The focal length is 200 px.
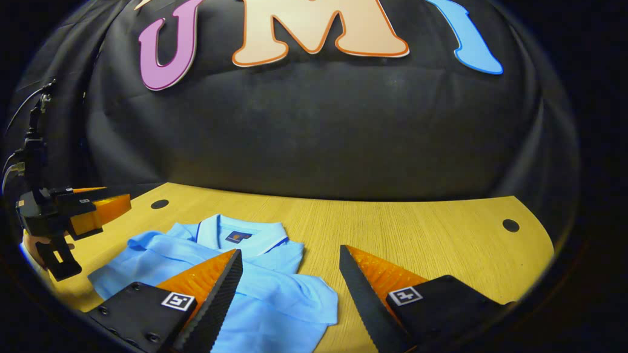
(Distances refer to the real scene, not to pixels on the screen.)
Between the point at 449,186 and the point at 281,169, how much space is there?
16.27 inches

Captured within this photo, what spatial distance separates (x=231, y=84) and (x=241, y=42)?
4.53 inches

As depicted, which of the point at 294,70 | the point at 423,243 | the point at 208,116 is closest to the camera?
the point at 423,243

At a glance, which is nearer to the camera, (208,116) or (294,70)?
(294,70)

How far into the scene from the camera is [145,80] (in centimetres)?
32.1

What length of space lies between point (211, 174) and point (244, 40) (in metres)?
0.38

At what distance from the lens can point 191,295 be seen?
0.07 meters

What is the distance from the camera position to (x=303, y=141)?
38.8 centimetres

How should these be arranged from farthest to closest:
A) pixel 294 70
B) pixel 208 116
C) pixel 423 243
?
pixel 208 116 → pixel 294 70 → pixel 423 243

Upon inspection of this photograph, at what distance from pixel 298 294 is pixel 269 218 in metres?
0.20

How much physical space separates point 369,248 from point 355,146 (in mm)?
222

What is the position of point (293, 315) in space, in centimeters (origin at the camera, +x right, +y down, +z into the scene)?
(-1.6, 17.6, 16.3)

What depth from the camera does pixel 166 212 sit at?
1.165 feet

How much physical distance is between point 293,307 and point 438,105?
464 mm

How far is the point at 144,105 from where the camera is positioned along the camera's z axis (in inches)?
14.01

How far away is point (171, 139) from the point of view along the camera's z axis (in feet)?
1.32

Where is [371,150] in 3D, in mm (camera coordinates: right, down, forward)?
(119, -59, 382)

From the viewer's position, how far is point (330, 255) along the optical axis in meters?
0.27

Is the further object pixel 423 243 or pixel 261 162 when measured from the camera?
pixel 261 162

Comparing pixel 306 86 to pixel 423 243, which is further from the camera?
pixel 306 86

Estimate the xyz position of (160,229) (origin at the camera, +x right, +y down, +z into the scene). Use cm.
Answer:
(-31.2, 13.3, 29.5)

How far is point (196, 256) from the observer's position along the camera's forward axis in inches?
9.30

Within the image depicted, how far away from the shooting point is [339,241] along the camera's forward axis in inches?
12.06
